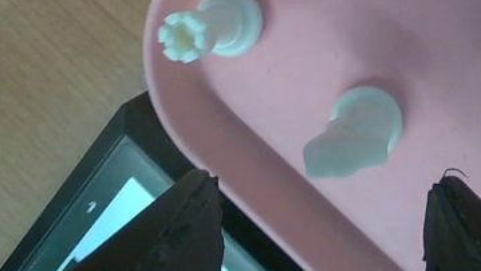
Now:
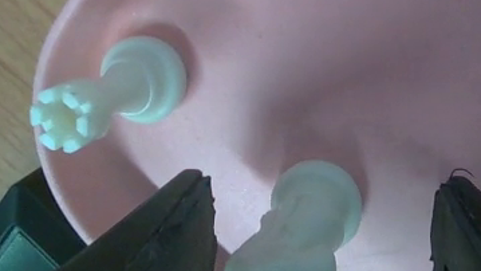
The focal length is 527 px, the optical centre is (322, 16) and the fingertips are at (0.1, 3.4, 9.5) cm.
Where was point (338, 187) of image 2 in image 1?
[384, 105]
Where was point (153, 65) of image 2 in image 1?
[240, 8]
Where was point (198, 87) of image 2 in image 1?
[272, 29]
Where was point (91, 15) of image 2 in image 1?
out of view
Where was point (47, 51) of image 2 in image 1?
out of view
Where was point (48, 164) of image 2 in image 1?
[154, 86]
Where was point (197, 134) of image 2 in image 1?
[270, 67]
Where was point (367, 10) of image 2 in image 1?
out of view
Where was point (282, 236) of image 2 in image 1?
[344, 131]
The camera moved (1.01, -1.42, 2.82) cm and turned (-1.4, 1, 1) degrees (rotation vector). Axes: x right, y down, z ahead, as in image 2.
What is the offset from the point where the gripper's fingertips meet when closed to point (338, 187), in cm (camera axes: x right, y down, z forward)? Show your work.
Same point in image 1: (384, 105)
Lens distortion: small
Without the rotation = (384, 105) rotated by (1.4, -1, -1) degrees = (376, 91)
Parallax in y = 91 − 187 = -96 px
Pixels from centre = 91 − 16 = 75 px
Depth = (focal length × move down − pixels from centre × move ahead) / parallax = (527 × (-1.42) − 75 × 2.82) / (-96) = (-748.34 − 211.5) / (-96) = -959.84 / (-96) = 10.0 cm
Right of the camera = (x − centre x) × depth / focal length = (338 − 322) × 10.0 / 527 = 0.3 cm
Down from the camera = (y − centre y) × depth / focal length = (187 − 16) × 10.0 / 527 = 3.2 cm
From the fingertips = (right, down, depth) − fingertips = (0.3, 3.2, 10.0) − (0.1, 3.4, 9.5) = (0.2, -0.2, 0.5) cm
Would the fingertips close on that exact spot? yes
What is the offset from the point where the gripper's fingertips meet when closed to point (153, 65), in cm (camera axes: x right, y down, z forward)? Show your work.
Same point in image 1: (240, 8)
Lens distortion: small
Without the rotation = (240, 8) rotated by (1.4, -1, -1) degrees = (230, -3)
Parallax in x = 230 − 153 = 77 px
Pixels from centre = 230 − 322 = -92 px
Depth = (focal length × move right − pixels from centre × move ahead) / parallax = (527 × 1.01 − (-92) × 2.82) / 77 = (532.27 − (-259.44)) / 77 = 791.71 / 77 = 10.3 cm
Right of the camera = (x − centre x) × depth / focal length = (153 − 322) × 10.3 / 527 = -3.3 cm
Down from the camera = (y − centre y) × depth / focal length = (65 − 16) × 10.3 / 527 = 1.0 cm
From the fingertips = (right, down, depth) − fingertips = (-3.3, 1.0, 10.3) − (0.1, 3.4, 9.5) = (-3.4, -2.4, 0.8) cm
Would the fingertips close on that exact spot? no
